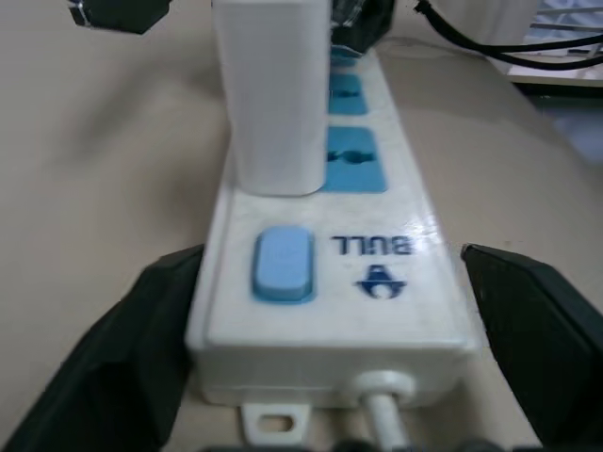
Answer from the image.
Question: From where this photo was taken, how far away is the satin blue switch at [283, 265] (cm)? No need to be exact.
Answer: Looks like 8 cm.

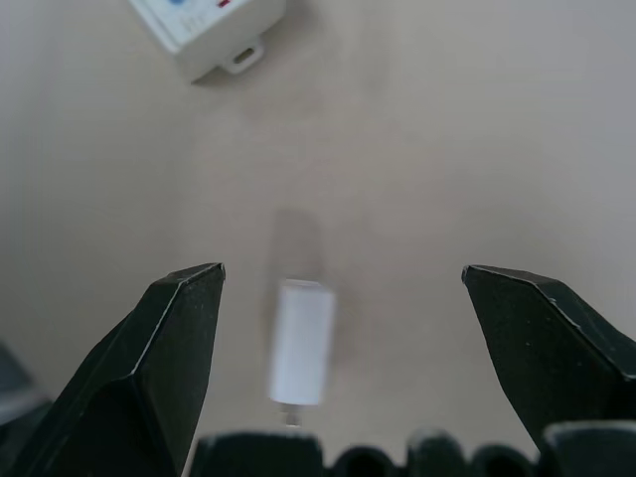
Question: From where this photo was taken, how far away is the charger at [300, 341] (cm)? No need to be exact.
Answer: Looks like 15 cm.

